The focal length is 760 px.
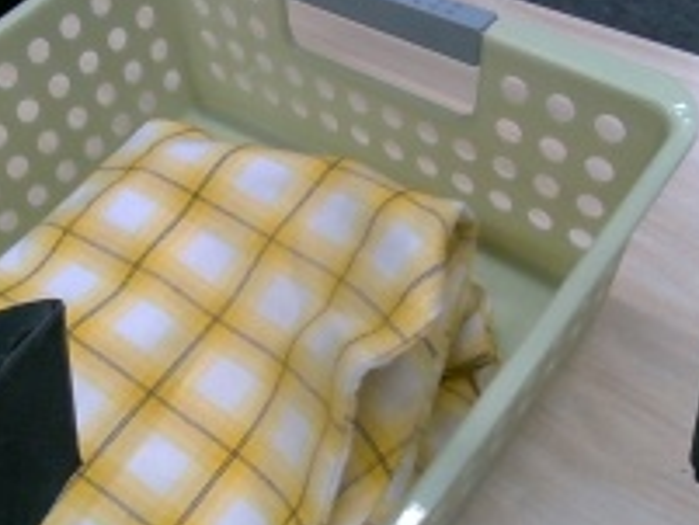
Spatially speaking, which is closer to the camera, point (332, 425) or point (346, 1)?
point (332, 425)

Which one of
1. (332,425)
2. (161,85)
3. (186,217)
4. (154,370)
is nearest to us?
(332,425)

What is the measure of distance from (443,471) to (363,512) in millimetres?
52

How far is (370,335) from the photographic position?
185mm

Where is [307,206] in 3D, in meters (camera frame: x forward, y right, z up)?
(0.228, -0.013, 0.017)

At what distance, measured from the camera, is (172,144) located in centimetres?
24.8

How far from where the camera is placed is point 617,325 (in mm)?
254

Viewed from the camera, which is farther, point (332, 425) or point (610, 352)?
point (610, 352)

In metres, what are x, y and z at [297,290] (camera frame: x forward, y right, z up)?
(0.221, -0.015, -0.008)

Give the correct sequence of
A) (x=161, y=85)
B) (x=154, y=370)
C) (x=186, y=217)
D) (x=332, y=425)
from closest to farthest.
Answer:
(x=332, y=425) → (x=154, y=370) → (x=186, y=217) → (x=161, y=85)

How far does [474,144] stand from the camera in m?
0.25

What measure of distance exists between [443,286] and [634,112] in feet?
0.23

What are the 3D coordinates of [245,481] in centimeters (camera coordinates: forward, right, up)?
(20.7, -2.9, -6.1)

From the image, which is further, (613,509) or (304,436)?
(613,509)

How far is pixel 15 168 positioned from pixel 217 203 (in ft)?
0.31

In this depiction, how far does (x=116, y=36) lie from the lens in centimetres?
28.8

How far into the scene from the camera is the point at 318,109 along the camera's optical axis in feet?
0.96

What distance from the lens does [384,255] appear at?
198mm

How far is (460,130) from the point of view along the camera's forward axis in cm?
25.0

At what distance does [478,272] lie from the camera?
0.883 feet

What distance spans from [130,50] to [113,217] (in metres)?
0.09

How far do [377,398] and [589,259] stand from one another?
6.4cm

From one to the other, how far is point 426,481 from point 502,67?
0.13m
